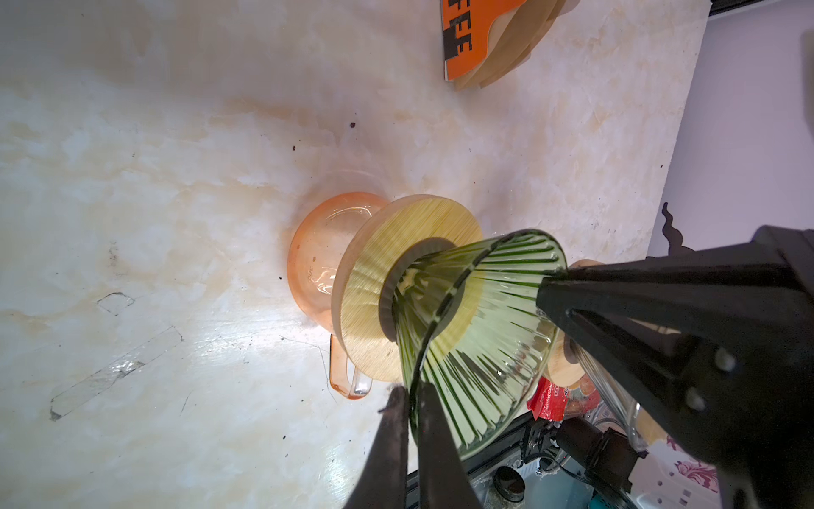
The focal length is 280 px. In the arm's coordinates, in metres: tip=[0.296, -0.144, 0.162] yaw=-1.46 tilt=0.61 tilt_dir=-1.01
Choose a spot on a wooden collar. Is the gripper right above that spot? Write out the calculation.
Wooden collar: pixel (379, 280)
Spot straight below the gripper: (351, 335)
Gap right in the picture: about 0.015 m
Gap up in the picture: about 0.024 m
Picture right, in the arm's axes = (cos(yaw), sin(yaw)) = (cos(-1.46), sin(-1.46)) = (0.111, -0.994)
Picture up, in the arm's axes = (-sin(yaw), cos(yaw)) = (0.994, 0.111)
Move = gap right * picture right + gap up * picture up = 0.015 * (0.111, -0.994) + 0.024 * (0.994, 0.111) = (0.026, -0.012) m
New position = tip + move = (0.296, -0.144) + (0.026, -0.012) = (0.322, -0.156) m
Distance to move = sqrt(0.026^2 + (-0.012)^2) = 0.029 m
Lined up (within 0.02 m)? 0.029 >= 0.02, so no
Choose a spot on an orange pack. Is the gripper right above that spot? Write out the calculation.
Orange pack: pixel (466, 34)
Spot straight below the gripper: (351, 335)
Gap right in the picture: about 0.131 m
Gap up in the picture: about 0.173 m
Picture right, in the arm's axes = (cos(yaw), sin(yaw)) = (cos(-1.46), sin(-1.46)) = (0.111, -0.994)
Picture up, in the arm's axes = (-sin(yaw), cos(yaw)) = (0.994, 0.111)
Move = gap right * picture right + gap up * picture up = 0.131 * (0.111, -0.994) + 0.173 * (0.994, 0.111) = (0.187, -0.111) m
New position = tip + move = (0.296, -0.144) + (0.187, -0.111) = (0.483, -0.255) m
Distance to move = sqrt(0.187^2 + (-0.111)^2) = 0.217 m
Lined up (within 0.02 m)? 0.217 >= 0.02, so no
